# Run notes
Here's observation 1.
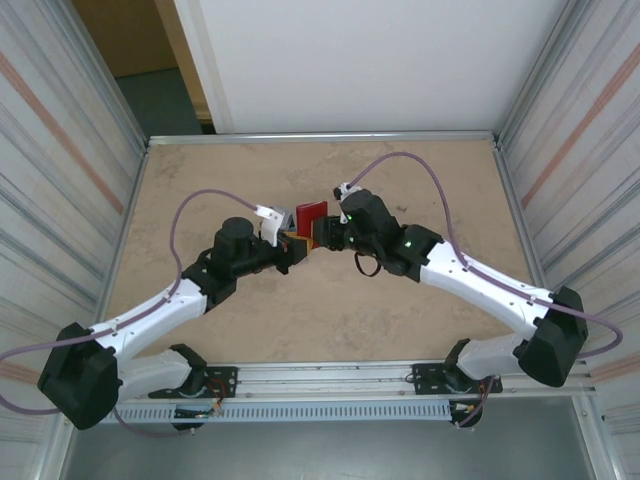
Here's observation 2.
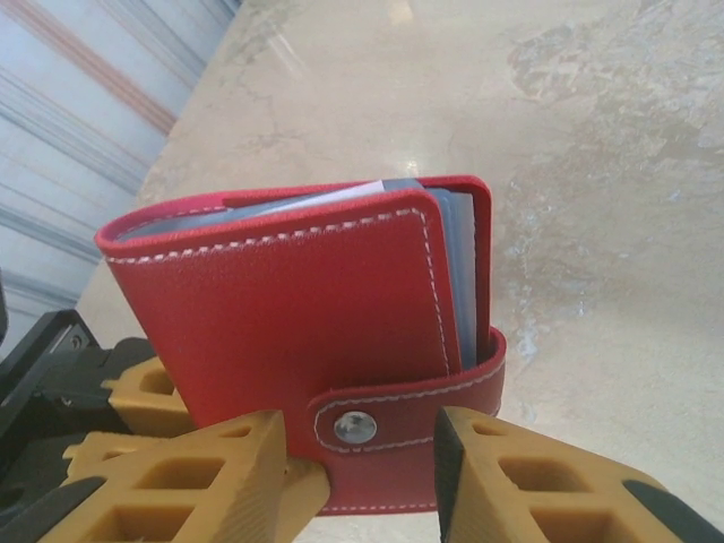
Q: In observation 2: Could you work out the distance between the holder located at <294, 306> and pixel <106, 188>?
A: 26 inches
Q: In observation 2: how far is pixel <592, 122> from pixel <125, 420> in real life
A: 14 inches
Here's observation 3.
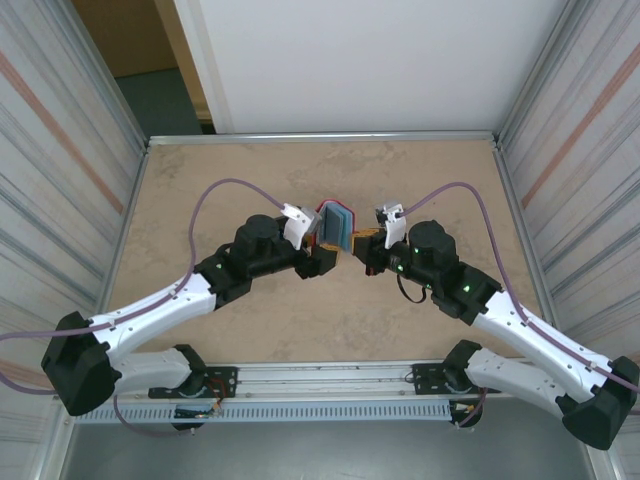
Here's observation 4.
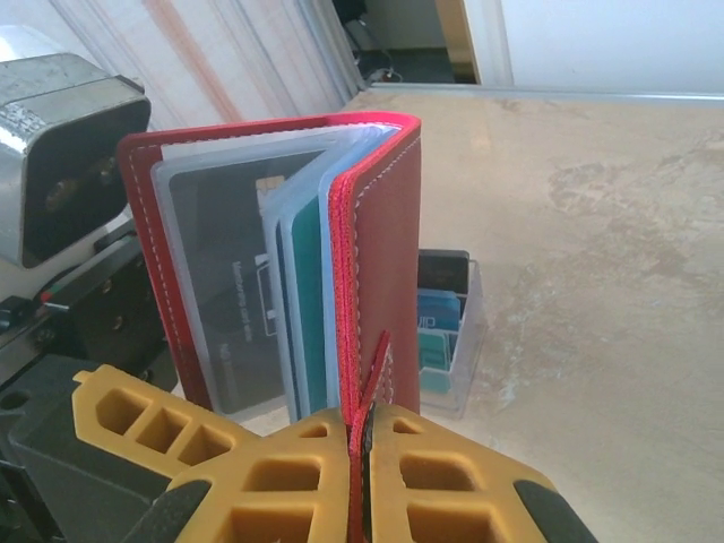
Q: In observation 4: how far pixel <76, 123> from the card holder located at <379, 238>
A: 3 inches
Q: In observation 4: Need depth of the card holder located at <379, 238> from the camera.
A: 4 inches
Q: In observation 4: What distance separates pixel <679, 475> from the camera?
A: 11 inches
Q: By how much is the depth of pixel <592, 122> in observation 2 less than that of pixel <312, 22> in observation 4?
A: 18 inches
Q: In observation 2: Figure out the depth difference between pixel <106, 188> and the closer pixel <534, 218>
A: 12 inches
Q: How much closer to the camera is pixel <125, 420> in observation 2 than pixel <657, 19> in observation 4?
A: 16 inches
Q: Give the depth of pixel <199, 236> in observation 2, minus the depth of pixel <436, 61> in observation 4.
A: -99 inches
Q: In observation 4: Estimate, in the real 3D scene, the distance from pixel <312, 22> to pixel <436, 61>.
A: 80 inches
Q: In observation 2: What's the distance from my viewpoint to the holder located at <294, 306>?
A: 3 inches
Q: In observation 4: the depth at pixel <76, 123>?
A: 4 inches
